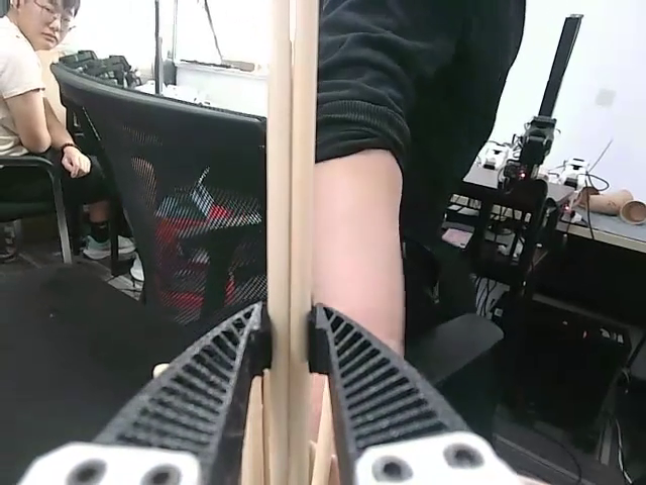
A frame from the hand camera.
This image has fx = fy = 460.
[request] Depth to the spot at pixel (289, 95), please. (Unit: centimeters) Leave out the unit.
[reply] 12.6
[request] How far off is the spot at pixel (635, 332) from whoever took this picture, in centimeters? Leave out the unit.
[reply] 127.8
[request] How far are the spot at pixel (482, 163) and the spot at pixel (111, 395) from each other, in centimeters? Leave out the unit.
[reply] 121.2
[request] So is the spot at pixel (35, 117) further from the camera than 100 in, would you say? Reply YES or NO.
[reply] NO.
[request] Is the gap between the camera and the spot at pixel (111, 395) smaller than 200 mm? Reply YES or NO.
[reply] NO.
